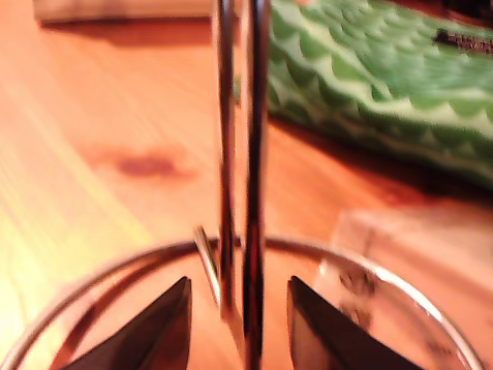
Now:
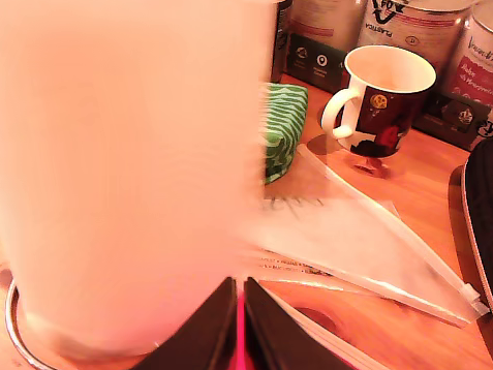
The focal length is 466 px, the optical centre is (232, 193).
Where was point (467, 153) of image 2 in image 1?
out of view
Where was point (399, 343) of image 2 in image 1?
out of view
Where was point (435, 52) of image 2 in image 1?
out of view
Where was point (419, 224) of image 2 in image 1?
out of view
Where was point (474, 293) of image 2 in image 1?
out of view
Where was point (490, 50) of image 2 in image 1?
out of view
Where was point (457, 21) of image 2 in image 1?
out of view
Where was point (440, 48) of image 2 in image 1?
out of view
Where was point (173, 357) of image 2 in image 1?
on the gripper
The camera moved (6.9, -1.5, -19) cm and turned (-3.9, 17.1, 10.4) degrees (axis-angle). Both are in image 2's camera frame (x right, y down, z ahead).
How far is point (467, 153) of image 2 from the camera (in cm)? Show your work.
In image 1: out of view, so can't triangulate
Depth ≈ 47.2 cm
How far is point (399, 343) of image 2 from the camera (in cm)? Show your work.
In image 1: out of view, so can't triangulate
Depth ≈ 31.7 cm
